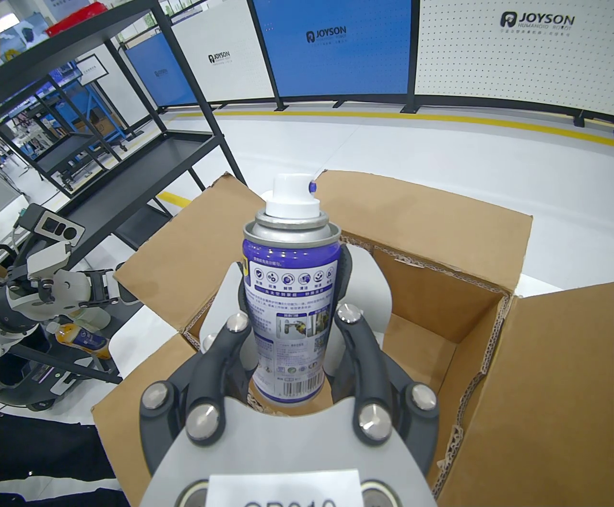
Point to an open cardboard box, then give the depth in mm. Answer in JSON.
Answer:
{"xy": [422, 226], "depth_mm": 297}

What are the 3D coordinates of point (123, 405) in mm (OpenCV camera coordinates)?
(-186, 159, 240)

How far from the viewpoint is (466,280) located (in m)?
0.249

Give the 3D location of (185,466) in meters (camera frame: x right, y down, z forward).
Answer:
(-0.027, 0.051, 0.055)

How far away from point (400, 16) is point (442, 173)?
1223 millimetres

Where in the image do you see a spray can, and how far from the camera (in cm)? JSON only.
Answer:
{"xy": [287, 297], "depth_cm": 9.9}

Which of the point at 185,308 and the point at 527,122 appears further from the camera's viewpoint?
the point at 527,122

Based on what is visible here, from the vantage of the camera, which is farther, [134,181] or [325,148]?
[325,148]

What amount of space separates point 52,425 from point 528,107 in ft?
9.313

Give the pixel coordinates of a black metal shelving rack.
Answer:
(120, 158)

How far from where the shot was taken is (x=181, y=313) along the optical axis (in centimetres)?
30.6

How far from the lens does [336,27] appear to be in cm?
178.3

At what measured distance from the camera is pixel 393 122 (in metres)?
1.902

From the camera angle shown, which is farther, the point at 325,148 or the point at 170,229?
the point at 325,148

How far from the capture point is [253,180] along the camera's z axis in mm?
1912

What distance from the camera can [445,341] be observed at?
0.349 metres

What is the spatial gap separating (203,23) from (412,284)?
347.7cm

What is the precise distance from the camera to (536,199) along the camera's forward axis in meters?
1.137

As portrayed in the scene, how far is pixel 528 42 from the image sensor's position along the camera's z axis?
1215 mm

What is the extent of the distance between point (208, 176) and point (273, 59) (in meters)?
1.469
